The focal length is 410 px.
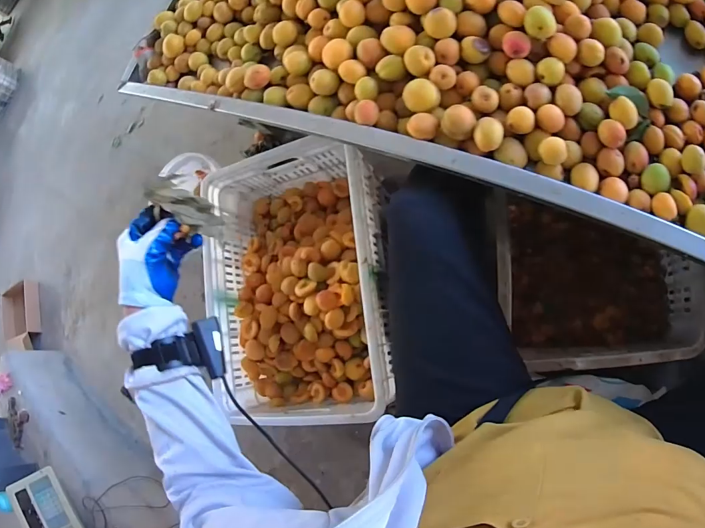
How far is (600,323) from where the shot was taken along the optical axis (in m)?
0.642

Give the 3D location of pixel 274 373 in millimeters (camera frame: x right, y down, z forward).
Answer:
(-167, 241, 855)

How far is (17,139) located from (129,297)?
2417mm

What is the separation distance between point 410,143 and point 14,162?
2511 mm

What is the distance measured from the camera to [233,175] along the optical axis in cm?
84.7

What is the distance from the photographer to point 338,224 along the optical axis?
2.782 feet

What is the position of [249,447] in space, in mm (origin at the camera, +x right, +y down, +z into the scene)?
(-269, 498, 992)

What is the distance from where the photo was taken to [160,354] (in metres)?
0.392

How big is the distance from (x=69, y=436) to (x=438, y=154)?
1.219 m

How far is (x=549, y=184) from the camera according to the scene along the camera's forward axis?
416 millimetres

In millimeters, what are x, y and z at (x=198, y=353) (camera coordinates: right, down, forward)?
(-170, 103, 426)

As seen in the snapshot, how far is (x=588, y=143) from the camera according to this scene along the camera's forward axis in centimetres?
42.8

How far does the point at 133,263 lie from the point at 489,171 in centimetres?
41.9

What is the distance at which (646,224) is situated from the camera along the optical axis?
365mm

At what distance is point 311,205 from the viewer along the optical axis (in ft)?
3.039

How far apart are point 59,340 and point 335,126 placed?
1558mm

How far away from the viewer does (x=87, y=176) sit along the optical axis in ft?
4.693
